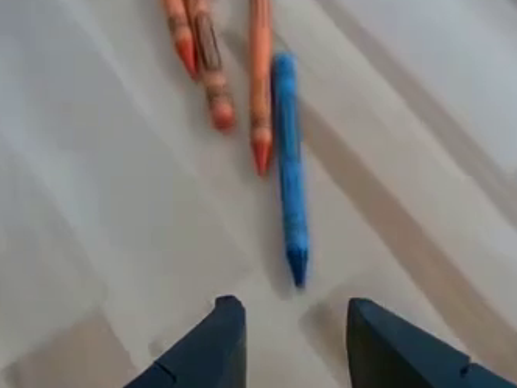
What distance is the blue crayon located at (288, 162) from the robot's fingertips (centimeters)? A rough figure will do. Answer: The gap from the gripper tips to the blue crayon located at (288, 162) is around 9 cm.
